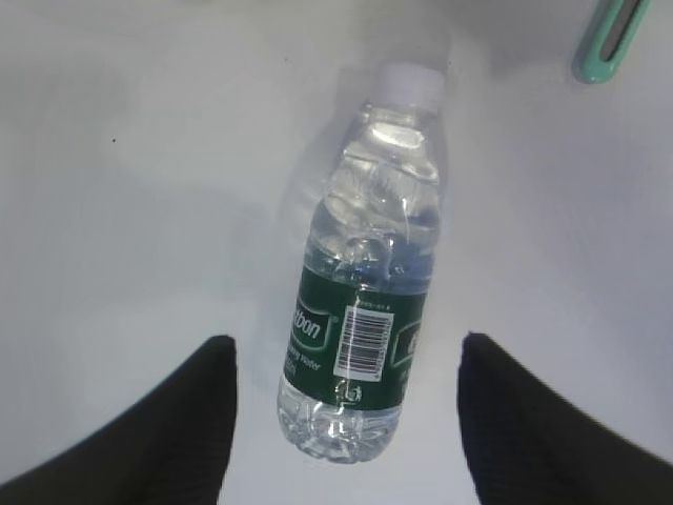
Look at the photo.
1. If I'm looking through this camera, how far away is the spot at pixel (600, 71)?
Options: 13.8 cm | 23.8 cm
23.8 cm
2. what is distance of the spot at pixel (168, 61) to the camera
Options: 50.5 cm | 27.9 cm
27.9 cm
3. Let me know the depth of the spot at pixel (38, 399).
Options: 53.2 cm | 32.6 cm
32.6 cm
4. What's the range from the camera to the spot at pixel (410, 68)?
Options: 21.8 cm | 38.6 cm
21.8 cm
